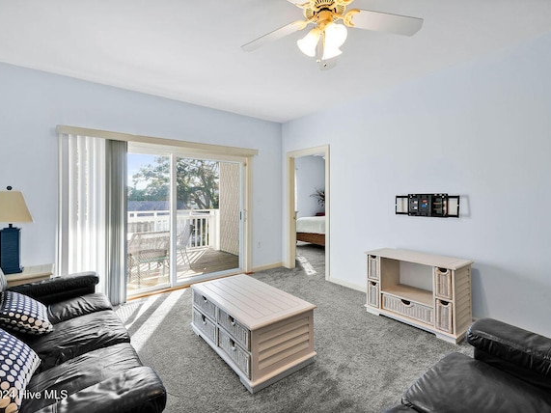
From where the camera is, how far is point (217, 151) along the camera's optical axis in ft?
13.6

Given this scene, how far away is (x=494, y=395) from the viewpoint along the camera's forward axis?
111cm

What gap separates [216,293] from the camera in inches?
92.6

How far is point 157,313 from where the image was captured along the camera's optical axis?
3.07m

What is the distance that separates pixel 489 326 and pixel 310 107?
11.3 ft

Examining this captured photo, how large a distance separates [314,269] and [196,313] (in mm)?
2613

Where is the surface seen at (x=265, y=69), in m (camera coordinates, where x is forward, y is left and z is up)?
(2.85, 0.10, 1.43)

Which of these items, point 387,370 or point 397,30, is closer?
point 397,30

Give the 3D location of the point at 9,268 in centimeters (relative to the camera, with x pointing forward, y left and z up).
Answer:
(246, 230, -54)

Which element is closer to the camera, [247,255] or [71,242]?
[71,242]

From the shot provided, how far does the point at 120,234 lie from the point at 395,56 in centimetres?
354

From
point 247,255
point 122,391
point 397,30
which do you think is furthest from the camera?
point 247,255

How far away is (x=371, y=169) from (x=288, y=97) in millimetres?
1467

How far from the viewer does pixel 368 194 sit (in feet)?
11.7

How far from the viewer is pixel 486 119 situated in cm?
250

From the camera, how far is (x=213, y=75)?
3.00 metres

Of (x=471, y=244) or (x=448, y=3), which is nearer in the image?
(x=448, y=3)

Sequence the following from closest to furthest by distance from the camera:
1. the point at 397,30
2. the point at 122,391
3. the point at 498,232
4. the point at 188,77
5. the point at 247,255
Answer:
the point at 122,391
the point at 397,30
the point at 498,232
the point at 188,77
the point at 247,255

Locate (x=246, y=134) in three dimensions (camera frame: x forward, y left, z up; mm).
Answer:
(4493, 466, 1180)

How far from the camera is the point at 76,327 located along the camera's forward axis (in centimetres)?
182

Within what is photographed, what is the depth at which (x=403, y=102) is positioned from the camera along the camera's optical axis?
3.16 meters

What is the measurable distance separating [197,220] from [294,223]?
5.63ft

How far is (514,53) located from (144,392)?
11.6ft
